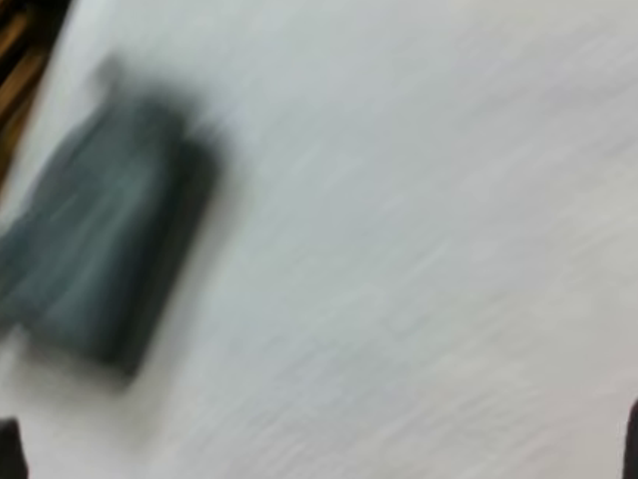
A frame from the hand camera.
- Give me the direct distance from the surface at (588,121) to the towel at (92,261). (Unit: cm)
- 29.8 cm.
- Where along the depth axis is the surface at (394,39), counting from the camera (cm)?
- 47.4 cm.
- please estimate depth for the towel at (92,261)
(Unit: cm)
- 53.7 cm.
